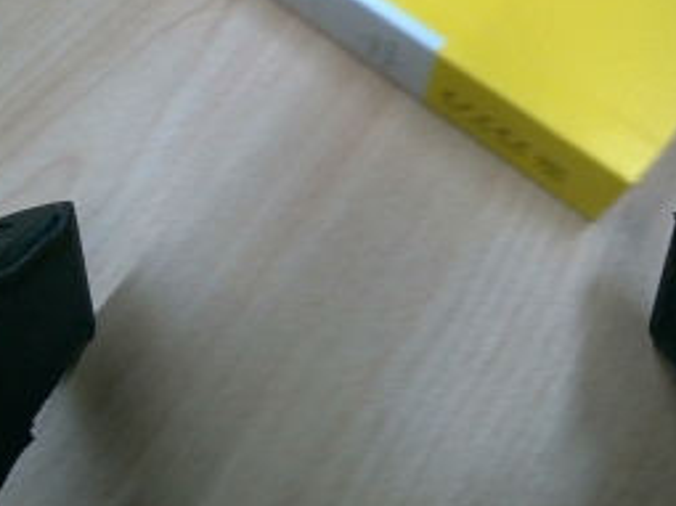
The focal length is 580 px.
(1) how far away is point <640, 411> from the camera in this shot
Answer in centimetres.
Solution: That's 9.1 centimetres.
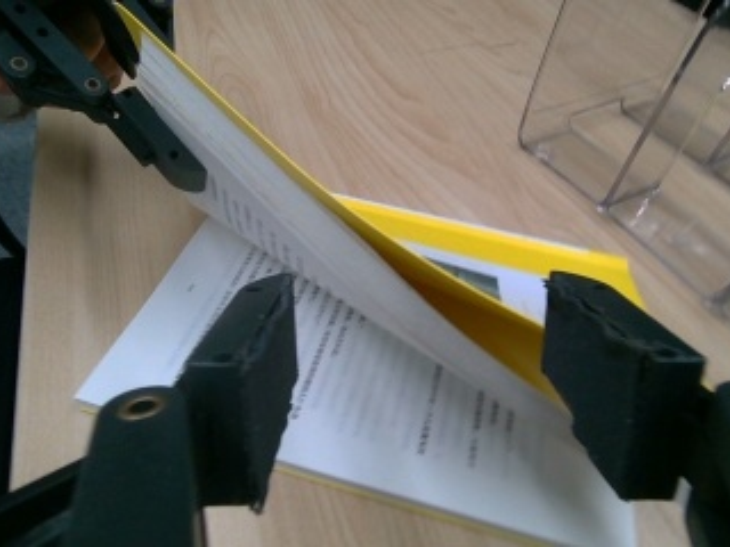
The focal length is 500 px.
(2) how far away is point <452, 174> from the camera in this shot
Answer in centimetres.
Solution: That's 31.2 centimetres.
